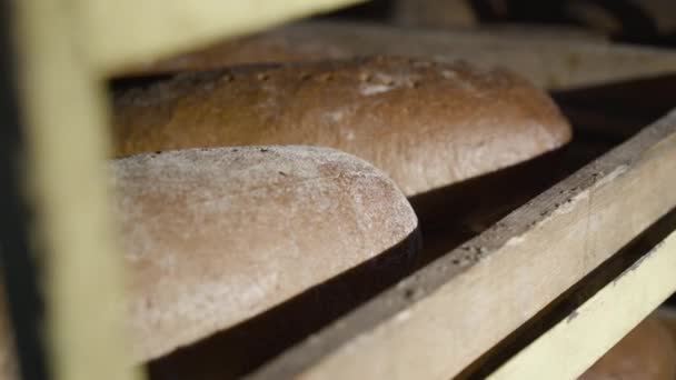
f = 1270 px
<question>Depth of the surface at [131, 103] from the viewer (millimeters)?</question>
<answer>670</answer>
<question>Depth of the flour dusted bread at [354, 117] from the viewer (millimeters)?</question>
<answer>639</answer>
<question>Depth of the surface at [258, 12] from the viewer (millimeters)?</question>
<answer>377</answer>
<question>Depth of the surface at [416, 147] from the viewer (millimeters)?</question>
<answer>634</answer>
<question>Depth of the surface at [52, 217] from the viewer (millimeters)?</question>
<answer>352</answer>
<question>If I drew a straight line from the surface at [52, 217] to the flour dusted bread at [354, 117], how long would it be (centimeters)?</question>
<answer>30</answer>
